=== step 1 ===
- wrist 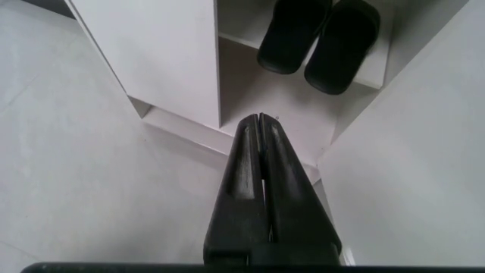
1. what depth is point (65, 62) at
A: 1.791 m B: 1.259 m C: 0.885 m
C
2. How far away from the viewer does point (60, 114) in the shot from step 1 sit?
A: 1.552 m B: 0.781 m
B
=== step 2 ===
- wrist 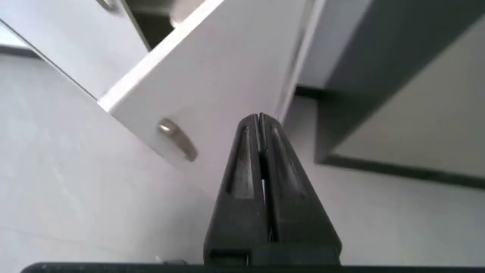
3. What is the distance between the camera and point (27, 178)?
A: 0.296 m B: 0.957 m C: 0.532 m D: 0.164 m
B
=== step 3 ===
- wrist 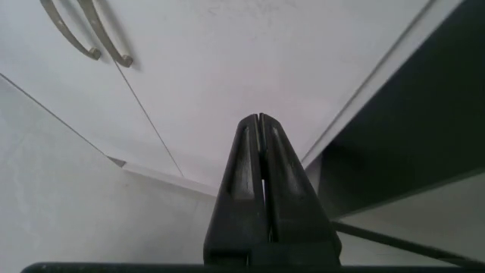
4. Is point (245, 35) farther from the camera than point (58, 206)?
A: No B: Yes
A
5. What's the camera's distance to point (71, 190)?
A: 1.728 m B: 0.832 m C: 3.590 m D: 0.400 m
B
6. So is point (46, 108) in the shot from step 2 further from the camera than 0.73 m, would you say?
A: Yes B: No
A
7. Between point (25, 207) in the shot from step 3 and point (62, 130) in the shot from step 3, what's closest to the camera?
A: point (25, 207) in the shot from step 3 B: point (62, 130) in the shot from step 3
A
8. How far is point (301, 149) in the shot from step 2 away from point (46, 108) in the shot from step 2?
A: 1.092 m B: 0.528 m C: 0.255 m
A
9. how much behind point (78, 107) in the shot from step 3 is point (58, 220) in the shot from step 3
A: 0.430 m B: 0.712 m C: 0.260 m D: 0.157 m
C
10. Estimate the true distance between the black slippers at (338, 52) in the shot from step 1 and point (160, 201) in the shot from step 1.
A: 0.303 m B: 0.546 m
B
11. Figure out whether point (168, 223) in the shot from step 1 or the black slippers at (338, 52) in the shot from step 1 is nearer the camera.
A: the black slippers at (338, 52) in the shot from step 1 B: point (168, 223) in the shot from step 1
A
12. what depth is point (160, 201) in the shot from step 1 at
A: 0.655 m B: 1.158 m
A
